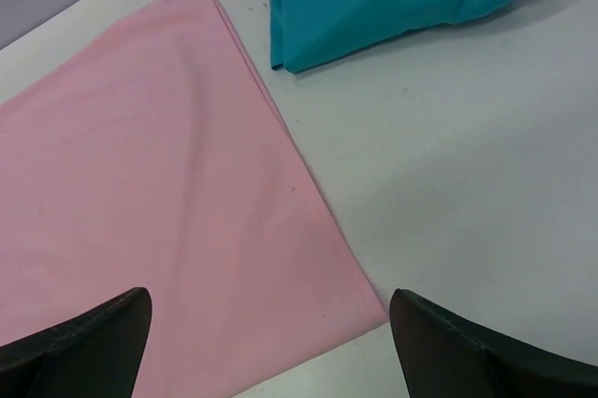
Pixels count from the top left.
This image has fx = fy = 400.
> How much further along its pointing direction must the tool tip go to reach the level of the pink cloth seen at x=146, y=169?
24.7 cm.
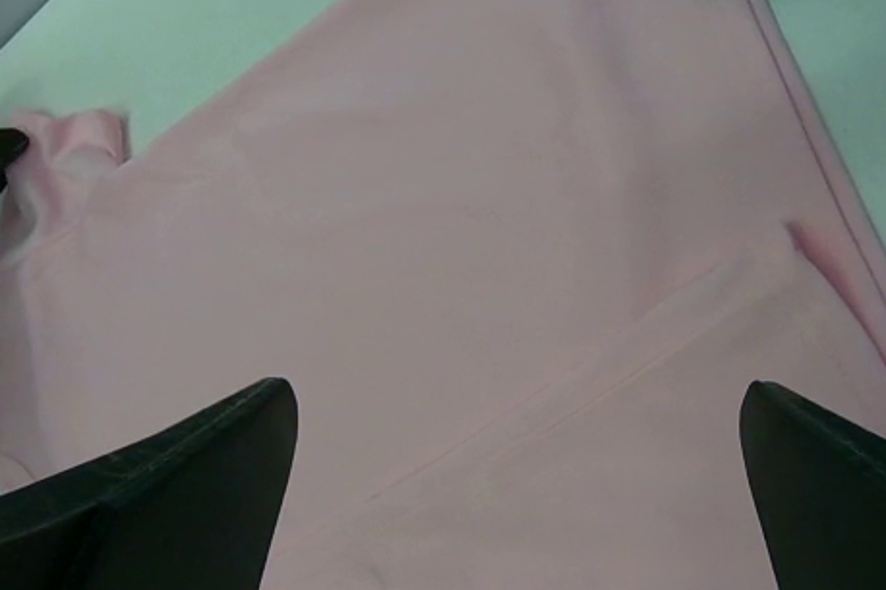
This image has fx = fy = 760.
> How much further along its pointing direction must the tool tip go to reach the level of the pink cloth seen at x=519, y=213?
15.1 cm.
